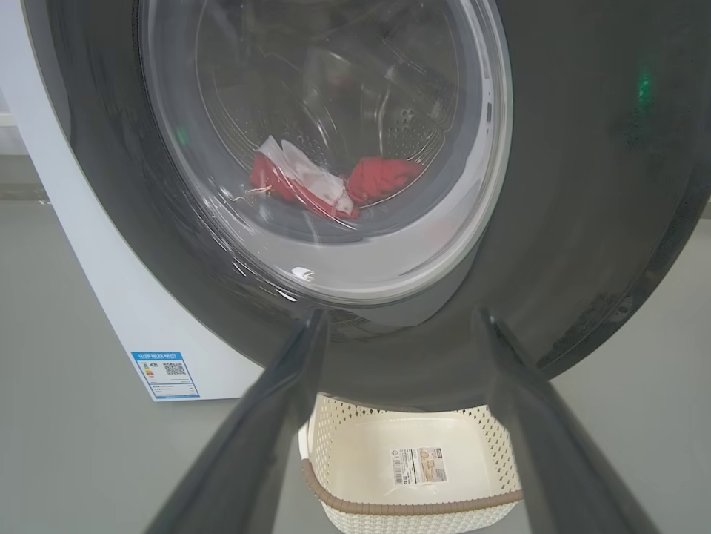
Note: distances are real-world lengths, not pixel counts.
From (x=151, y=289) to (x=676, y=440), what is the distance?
0.807 meters

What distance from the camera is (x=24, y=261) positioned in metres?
0.936

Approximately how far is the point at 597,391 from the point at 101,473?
785 mm

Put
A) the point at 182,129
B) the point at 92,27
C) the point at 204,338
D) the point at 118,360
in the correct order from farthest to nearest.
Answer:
1. the point at 118,360
2. the point at 204,338
3. the point at 182,129
4. the point at 92,27

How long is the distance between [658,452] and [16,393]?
1.041 meters

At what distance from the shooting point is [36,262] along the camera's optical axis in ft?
3.054

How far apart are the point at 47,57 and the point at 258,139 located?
0.201 meters

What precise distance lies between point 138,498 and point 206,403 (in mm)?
147

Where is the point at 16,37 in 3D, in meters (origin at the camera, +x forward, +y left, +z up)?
(0.304, 0.277, 0.187)

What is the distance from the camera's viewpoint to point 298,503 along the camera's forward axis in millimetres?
483

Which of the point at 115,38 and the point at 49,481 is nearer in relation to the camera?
the point at 115,38

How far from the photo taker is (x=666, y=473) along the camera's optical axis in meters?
0.479

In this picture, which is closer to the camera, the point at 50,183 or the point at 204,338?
the point at 50,183

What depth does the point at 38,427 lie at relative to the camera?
0.588 meters

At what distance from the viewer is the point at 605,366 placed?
2.101 feet

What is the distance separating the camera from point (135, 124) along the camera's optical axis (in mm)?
338

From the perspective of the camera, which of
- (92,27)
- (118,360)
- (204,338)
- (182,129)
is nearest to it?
(92,27)

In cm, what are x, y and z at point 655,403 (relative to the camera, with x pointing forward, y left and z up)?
(57.2, -52.7, -24.4)

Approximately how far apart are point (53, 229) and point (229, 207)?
905 millimetres

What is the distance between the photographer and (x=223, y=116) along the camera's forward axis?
40.9 centimetres

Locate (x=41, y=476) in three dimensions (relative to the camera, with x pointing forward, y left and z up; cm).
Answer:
(52.7, 43.0, -28.7)

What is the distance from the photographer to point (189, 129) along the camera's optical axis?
38.0 centimetres

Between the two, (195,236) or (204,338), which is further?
(204,338)
